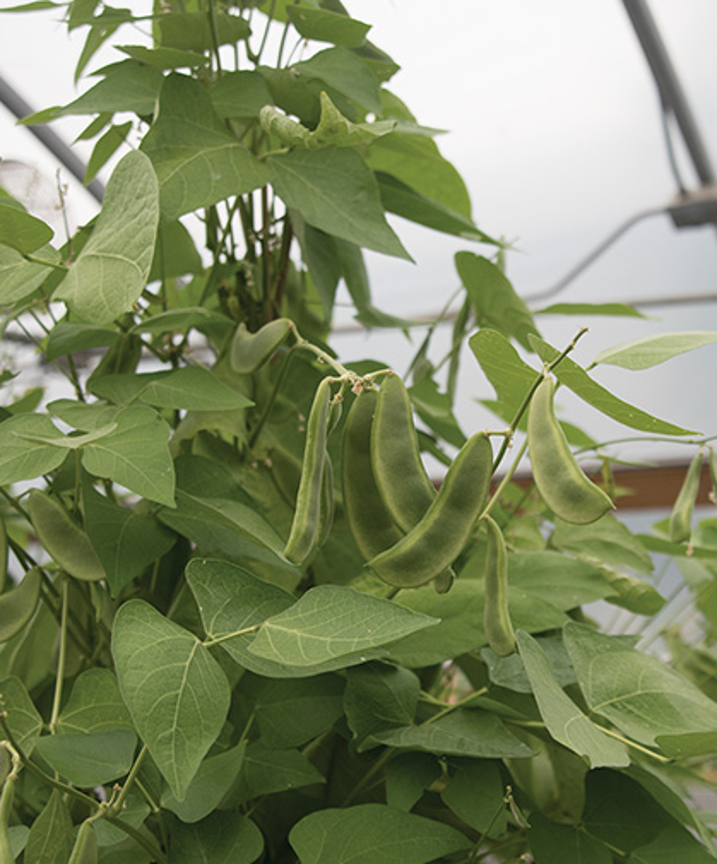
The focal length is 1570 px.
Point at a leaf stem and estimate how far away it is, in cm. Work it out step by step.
Position in the image: (60, 656)
Endpoints: (52, 734), (65, 574)
Size in the image = sqrt((65 - 52)^2 + (734 - 574)^2) = 161 px
Physical size ≈ 7.8 cm
Distance = focal length * physical size / size in the image = 1570 * 7.8 / 161 = 76.1 cm
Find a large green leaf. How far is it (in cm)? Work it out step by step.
Position in the image: (170, 690)
Endpoints: (139, 601), (195, 772)
Size in the image = sqrt((195 - 139)^2 + (772 - 601)^2) = 180 px
Physical size ≈ 7.3 cm
Distance = focal length * physical size / size in the image = 1570 * 7.3 / 180 = 63.7 cm
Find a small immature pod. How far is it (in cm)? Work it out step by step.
Position in the image: (310, 481)
Endpoints: (298, 563), (325, 378)
Size in the image = sqrt((325 - 298)^2 + (563 - 378)^2) = 187 px
Physical size ≈ 7.8 cm
Distance = focal length * physical size / size in the image = 1570 * 7.8 / 187 = 65.5 cm
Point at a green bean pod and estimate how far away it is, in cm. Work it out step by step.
Position in the image: (401, 464)
Endpoints: (384, 378), (438, 592)
Size in the image = sqrt((438 - 384)^2 + (592 - 378)^2) = 221 px
Physical size ≈ 9.3 cm
Distance = focal length * physical size / size in the image = 1570 * 9.3 / 221 = 66.1 cm
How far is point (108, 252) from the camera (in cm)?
69.4
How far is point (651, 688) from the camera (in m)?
0.75
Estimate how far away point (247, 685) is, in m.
0.80
